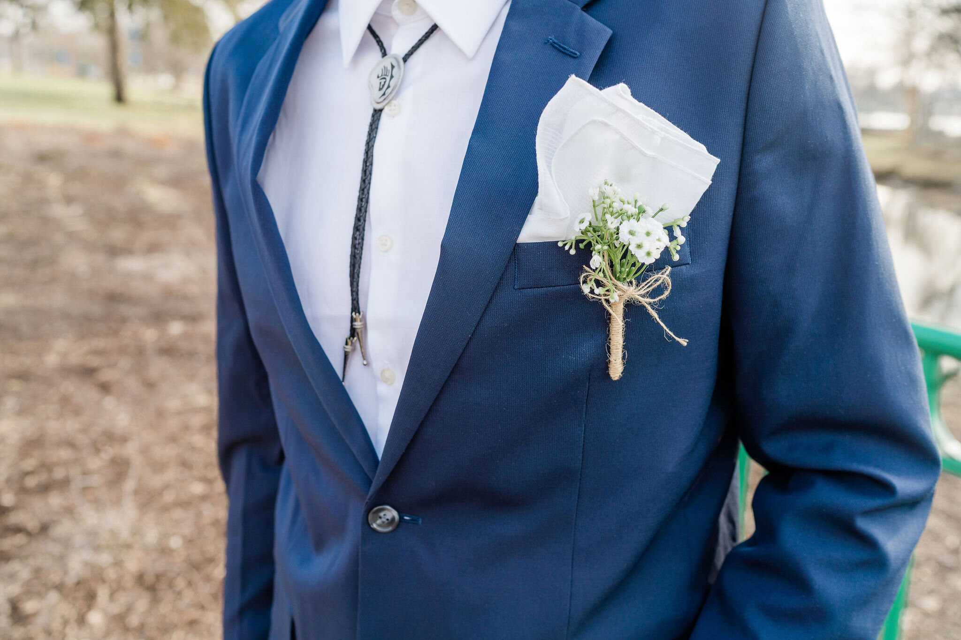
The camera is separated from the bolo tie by 0.64 m.
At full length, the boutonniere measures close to 0.12 m.
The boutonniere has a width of 0.08 m.
